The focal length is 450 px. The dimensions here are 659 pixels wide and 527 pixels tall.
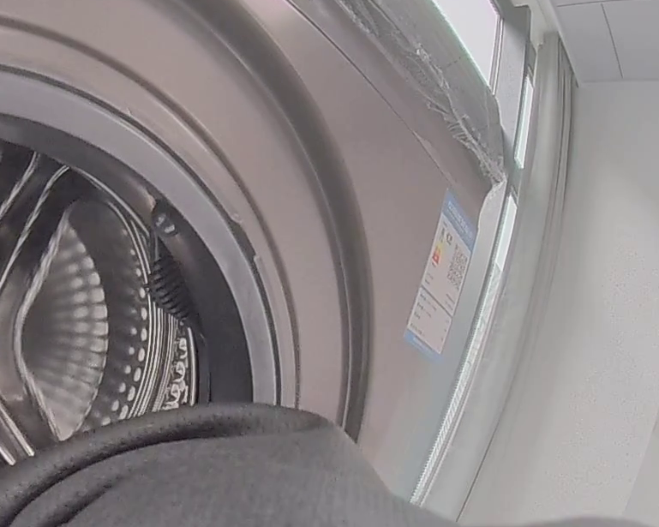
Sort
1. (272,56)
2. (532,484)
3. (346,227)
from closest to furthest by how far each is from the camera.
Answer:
1. (272,56)
2. (346,227)
3. (532,484)

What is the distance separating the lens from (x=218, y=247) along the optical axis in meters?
0.19

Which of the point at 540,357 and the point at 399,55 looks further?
the point at 540,357

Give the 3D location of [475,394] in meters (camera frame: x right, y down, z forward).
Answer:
(0.669, 0.543, 2.001)

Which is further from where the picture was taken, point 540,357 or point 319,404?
point 540,357

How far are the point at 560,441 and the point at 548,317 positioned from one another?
1.892 ft

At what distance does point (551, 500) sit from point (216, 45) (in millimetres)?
2330

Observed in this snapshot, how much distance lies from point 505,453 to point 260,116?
2220 mm

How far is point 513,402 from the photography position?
2.12 meters

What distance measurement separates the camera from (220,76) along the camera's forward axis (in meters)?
0.20

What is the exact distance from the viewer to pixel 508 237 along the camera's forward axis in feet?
7.36

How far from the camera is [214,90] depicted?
0.20 metres

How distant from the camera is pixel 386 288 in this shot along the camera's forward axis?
0.940 feet

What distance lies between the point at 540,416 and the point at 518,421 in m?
0.10

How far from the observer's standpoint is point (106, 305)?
1.484ft

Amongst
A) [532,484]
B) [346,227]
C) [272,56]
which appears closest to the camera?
[272,56]

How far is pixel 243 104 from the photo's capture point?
0.679ft

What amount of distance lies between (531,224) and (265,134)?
7.407 feet

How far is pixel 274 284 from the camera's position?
227 mm

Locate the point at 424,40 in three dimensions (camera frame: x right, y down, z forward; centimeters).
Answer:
(6.7, -14.3, 29.8)

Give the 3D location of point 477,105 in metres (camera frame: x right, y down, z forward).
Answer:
(0.116, -0.120, 0.357)

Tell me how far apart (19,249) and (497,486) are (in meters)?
2.22

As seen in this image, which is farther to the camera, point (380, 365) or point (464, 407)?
point (464, 407)
